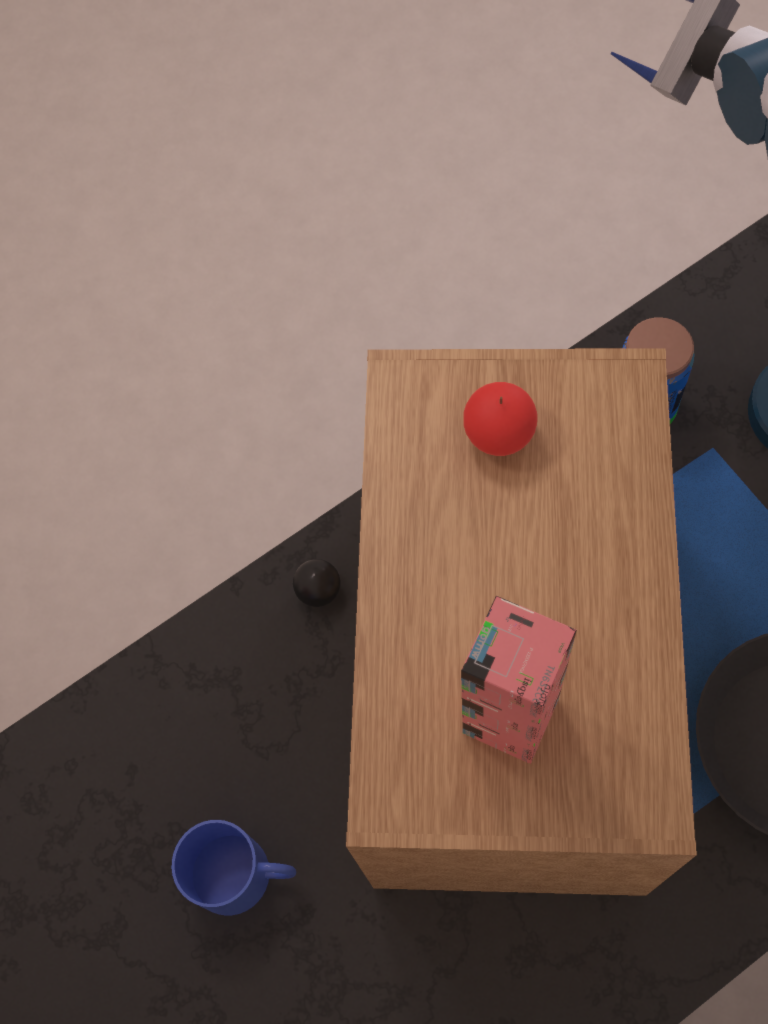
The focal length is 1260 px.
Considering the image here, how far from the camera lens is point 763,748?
140.7 cm

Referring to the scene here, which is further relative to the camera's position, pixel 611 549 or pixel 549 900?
pixel 549 900

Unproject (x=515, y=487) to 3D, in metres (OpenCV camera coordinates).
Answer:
(0.125, -0.023, 1.194)

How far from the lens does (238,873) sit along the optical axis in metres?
1.39

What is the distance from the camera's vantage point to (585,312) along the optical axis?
260.3 cm

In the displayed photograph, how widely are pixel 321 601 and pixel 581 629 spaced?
420 mm

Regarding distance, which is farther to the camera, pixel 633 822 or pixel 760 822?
pixel 760 822

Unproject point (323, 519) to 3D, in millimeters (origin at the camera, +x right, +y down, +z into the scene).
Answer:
(-75, 9, 1553)

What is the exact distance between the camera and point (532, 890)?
4.421ft

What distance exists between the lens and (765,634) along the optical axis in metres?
1.42

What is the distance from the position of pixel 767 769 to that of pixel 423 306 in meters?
1.47

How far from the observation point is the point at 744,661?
1426 mm

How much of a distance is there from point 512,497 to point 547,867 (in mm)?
345

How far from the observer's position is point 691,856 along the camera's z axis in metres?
1.06

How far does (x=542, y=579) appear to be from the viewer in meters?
1.16

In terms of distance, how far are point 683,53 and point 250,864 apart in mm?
1080

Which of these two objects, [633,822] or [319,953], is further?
[319,953]
